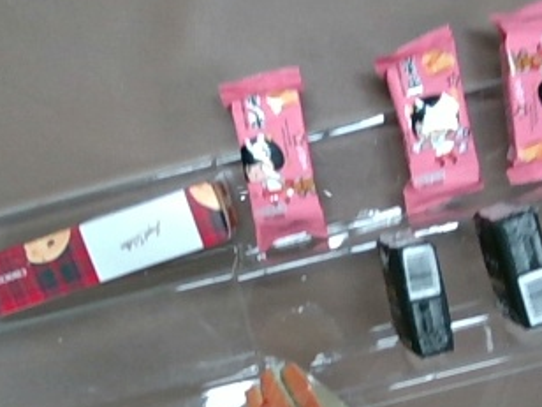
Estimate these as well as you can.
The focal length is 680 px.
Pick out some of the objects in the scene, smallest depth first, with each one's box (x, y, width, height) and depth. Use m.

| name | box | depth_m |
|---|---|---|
| small black box | [378, 234, 76, 124] | 0.416 |
| pink snack packet | [375, 26, 107, 189] | 0.467 |
| pink snack packet | [220, 67, 107, 187] | 0.474 |

